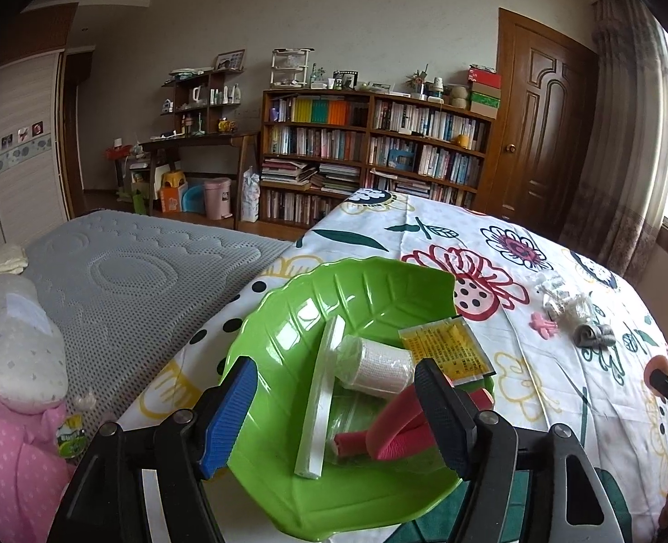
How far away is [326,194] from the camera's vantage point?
195.2 cm

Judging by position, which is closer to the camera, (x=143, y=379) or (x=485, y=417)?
(x=485, y=417)

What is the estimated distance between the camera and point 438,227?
46.2 centimetres

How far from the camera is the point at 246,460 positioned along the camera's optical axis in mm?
114

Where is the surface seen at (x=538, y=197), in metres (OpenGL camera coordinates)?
(1.549, 0.591, -1.652)

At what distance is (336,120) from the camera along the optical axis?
176.2cm

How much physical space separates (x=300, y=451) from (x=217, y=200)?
2.347 meters

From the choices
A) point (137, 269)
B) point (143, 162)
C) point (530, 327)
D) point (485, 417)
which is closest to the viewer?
point (485, 417)

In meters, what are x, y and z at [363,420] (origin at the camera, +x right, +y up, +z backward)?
(0.020, -0.099, -0.166)

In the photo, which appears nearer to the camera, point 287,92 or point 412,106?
point 412,106

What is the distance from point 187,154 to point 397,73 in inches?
81.65

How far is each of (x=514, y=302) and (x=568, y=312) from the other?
3.32 inches

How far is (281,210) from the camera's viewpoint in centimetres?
217.2

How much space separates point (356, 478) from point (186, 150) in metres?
2.997

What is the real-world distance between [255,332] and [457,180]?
1.882 metres

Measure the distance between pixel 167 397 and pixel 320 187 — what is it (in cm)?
193.9

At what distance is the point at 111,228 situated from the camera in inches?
43.98

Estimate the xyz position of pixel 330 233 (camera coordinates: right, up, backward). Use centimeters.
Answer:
(-0.5, 5.6, -40.3)

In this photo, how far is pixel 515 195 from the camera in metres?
1.707

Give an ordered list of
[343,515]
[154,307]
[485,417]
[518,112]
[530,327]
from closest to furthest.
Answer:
[485,417], [343,515], [530,327], [154,307], [518,112]

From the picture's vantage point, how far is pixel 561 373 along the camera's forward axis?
0.206 metres

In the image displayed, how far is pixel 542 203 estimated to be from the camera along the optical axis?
165.2 centimetres

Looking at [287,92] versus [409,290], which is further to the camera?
[287,92]
